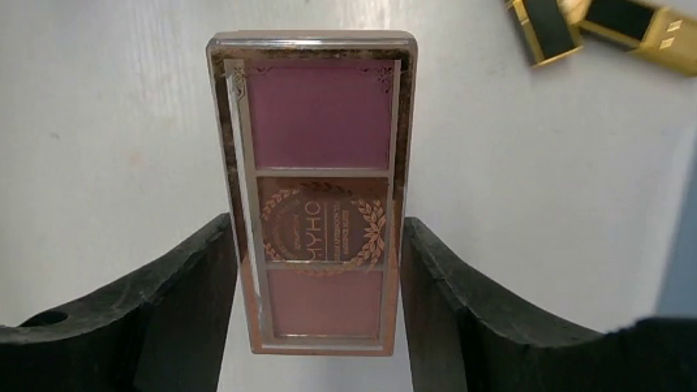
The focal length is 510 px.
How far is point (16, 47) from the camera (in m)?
0.317
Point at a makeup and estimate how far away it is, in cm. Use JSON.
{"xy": [314, 104], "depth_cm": 13.2}
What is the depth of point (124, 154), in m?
0.315
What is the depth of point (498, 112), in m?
0.289
